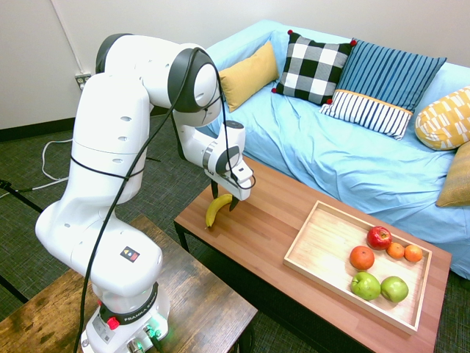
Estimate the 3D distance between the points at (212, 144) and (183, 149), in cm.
8.9
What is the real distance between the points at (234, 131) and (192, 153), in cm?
14.5
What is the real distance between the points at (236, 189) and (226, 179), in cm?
5.2
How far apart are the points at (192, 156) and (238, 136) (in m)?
0.154
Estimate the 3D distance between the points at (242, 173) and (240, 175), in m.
0.014
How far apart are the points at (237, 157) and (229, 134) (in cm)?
7.3
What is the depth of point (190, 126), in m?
0.729
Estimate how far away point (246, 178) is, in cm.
98.5
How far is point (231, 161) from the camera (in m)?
0.880
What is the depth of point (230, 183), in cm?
103.1
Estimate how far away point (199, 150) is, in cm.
88.0
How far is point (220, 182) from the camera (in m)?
1.072
